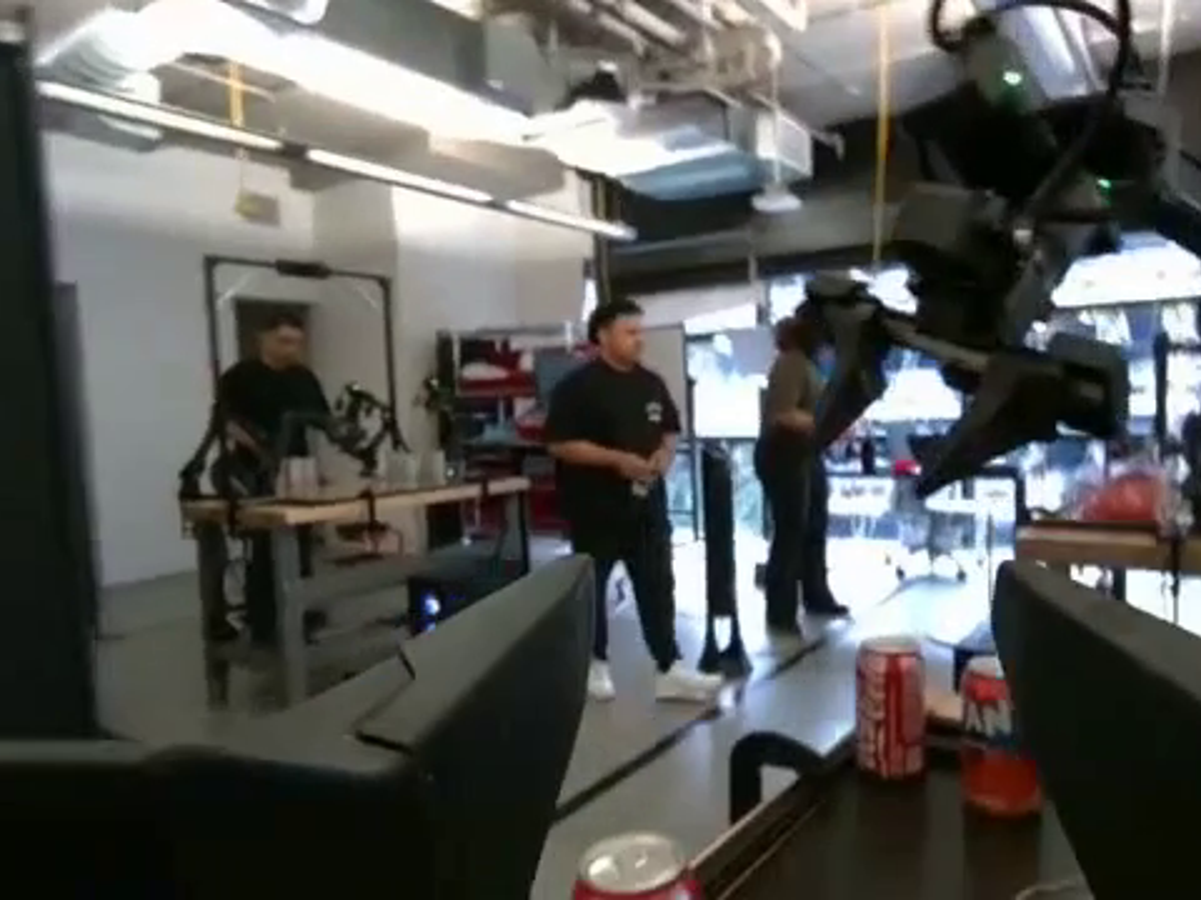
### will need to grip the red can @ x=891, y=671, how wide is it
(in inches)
My estimate is 2.4 inches.

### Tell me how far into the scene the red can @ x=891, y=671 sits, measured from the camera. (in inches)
Looks like 29.3 inches.

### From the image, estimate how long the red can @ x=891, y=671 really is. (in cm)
around 13.5 centimetres

